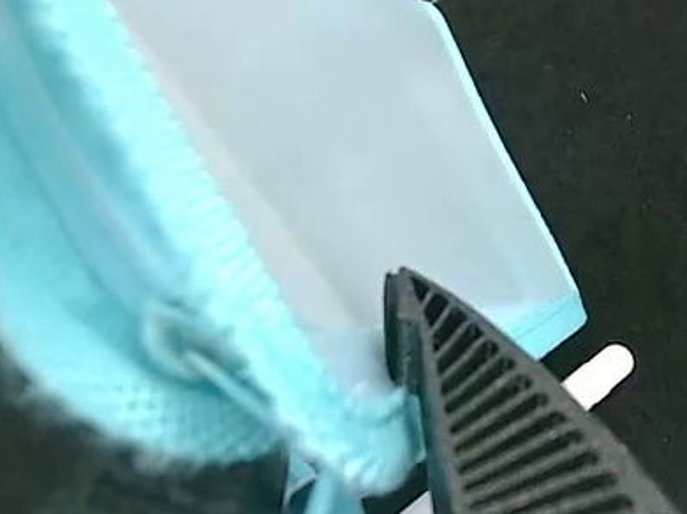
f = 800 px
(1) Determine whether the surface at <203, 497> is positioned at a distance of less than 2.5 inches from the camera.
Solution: No.
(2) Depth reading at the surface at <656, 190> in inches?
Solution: Its depth is about 11 inches.
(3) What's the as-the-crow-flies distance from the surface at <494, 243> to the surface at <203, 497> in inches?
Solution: Around 7 inches, point to point.
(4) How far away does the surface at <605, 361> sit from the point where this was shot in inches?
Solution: That's 11 inches.
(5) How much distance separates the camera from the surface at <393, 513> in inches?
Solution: That's 10 inches.
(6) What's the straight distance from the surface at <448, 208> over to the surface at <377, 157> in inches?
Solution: Looks like 1 inch.
